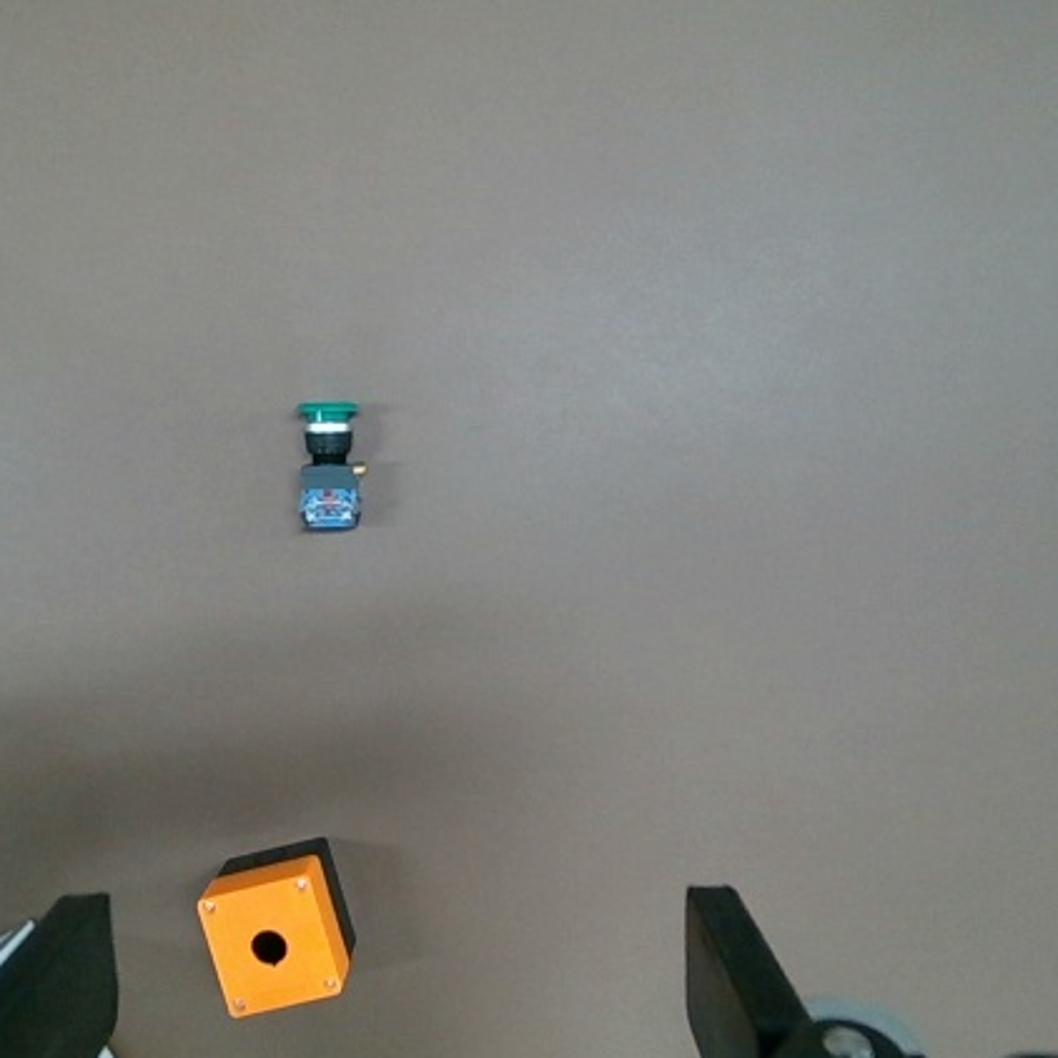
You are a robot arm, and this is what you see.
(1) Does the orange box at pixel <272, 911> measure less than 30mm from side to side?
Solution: No
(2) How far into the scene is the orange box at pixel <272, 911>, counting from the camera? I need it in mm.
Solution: 586
